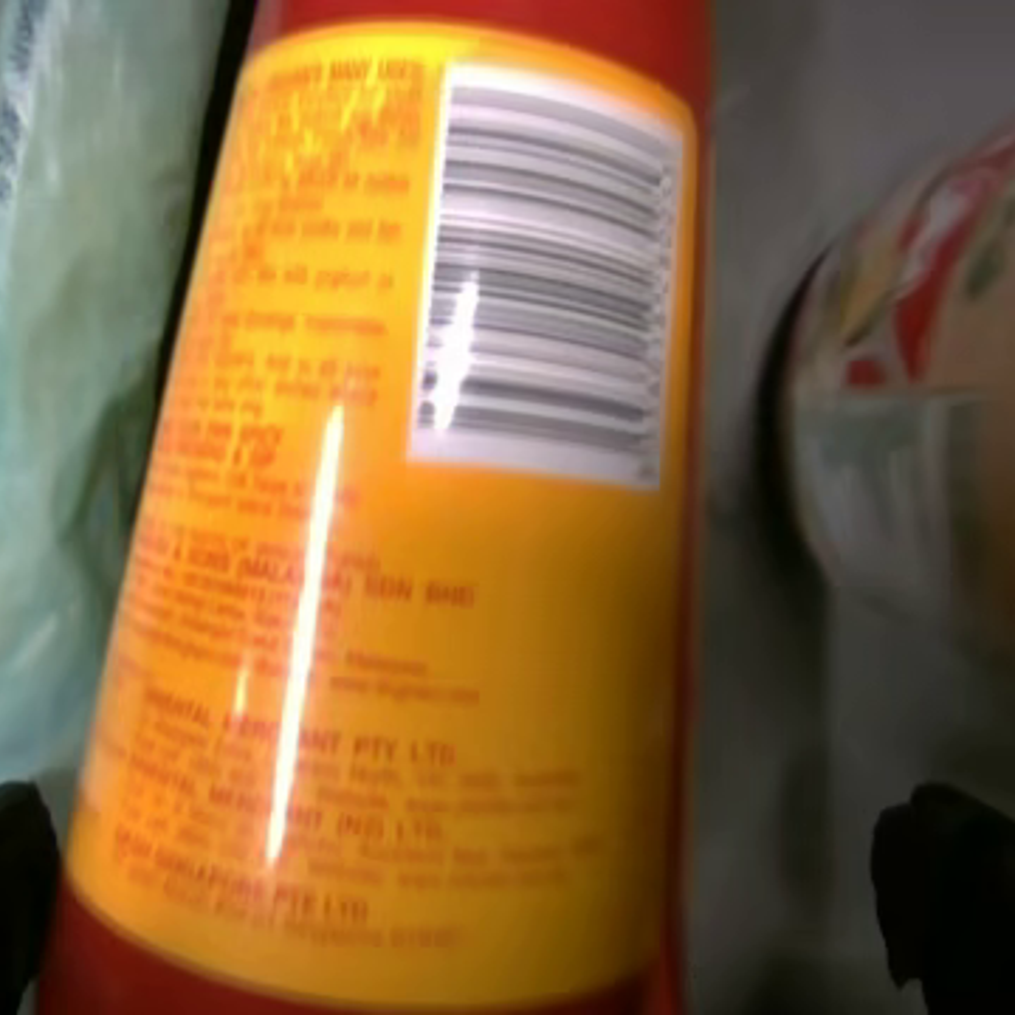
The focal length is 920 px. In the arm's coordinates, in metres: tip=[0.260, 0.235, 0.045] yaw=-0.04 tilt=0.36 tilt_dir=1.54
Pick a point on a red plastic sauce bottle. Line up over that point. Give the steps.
Red plastic sauce bottle: at (376, 821)
Going straight down, the gripper lands at: (473, 833)
Error right in the picture: about -0.008 m
Error up in the picture: about 0.015 m
Picture right, in the arm's axes = (cos(yaw), sin(yaw)) = (cos(-0.04), sin(-0.04)) = (0.999, -0.040)
Picture up, in the arm's axes = (-sin(yaw), cos(yaw)) = (0.040, 0.999)
Move = error right * picture right + error up * picture up = -0.008 * (0.999, -0.040) + 0.015 * (0.040, 0.999) = (-0.007, 0.015) m
Goal = tip + move = (0.260, 0.235) + (-0.007, 0.015) = (0.253, 0.250) m
Length of the move = sqrt((-0.007)^2 + 0.015^2) = 0.017 m
Lined up to begin with (within 0.02 m)? 0.017 < 0.02, so yes
